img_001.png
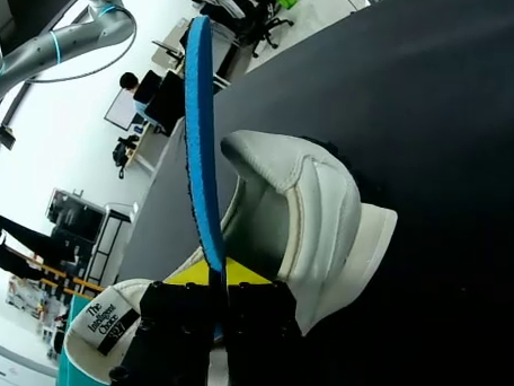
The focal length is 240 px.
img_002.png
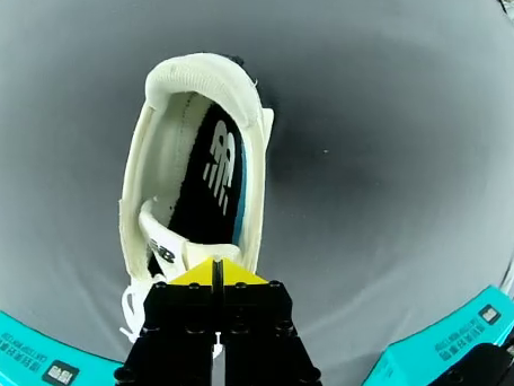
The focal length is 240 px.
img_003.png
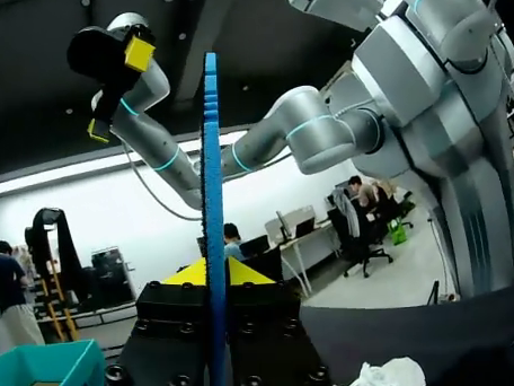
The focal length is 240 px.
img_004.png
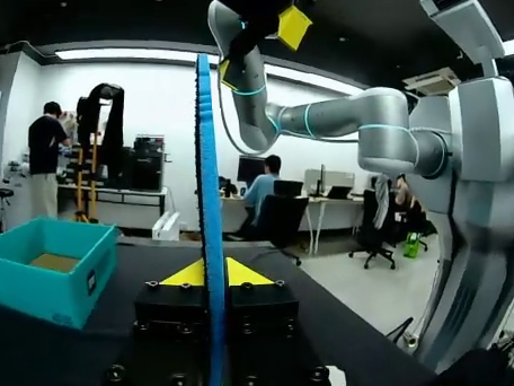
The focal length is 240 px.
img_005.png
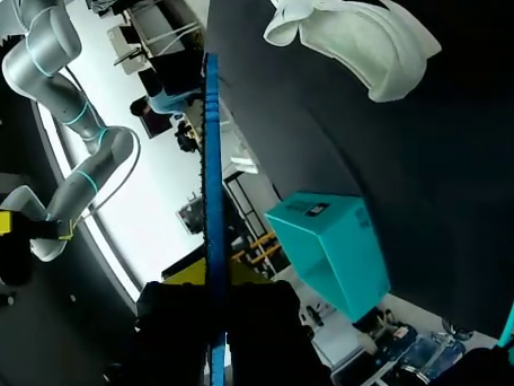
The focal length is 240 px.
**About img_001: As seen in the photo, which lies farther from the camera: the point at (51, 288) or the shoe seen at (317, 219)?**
point at (51, 288)

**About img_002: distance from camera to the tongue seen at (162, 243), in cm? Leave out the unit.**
11

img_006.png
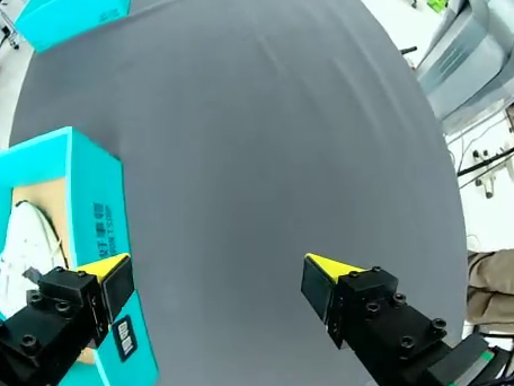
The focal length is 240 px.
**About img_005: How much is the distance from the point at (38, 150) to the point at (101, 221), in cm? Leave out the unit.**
140

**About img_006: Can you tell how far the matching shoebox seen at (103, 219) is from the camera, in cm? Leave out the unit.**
25

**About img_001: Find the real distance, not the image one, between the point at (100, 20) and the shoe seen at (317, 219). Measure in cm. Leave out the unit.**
68

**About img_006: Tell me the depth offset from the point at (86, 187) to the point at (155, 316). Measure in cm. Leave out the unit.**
8

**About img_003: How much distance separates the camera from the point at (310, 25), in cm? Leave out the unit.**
282

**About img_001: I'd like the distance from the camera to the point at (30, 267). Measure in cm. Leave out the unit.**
135

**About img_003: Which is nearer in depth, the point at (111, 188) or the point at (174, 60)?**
point at (174, 60)

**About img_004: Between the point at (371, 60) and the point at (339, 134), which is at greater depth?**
point at (371, 60)

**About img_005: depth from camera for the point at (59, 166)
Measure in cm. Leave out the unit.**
230

